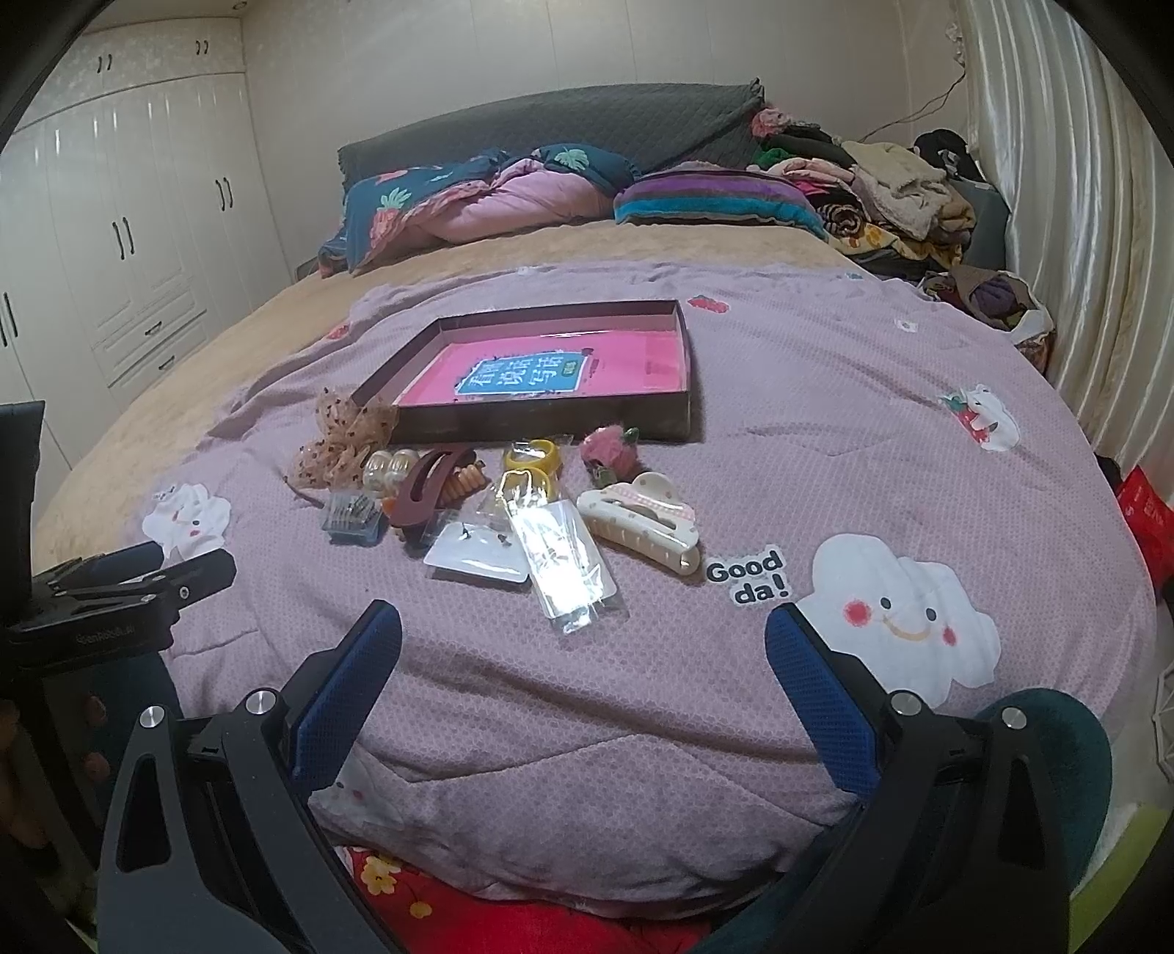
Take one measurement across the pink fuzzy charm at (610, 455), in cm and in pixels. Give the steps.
Actual size ≈ 3.6 cm
Opposite edges: (584, 462), (637, 449)
Size in the image = √((637 - 584)² + (462 - 449)²) = 55 px
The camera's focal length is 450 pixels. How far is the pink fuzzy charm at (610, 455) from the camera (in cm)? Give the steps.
Depth = focal length × actual size / size in the image = 450 × 3.6 / 55 = 29.5 cm
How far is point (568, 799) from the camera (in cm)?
17.9
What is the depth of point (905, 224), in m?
1.155
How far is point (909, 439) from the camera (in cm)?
29.8
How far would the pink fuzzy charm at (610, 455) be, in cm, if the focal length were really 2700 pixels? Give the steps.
Depth = focal length × actual size / size in the image = 2700 × 3.6 / 55 = 176.7 cm
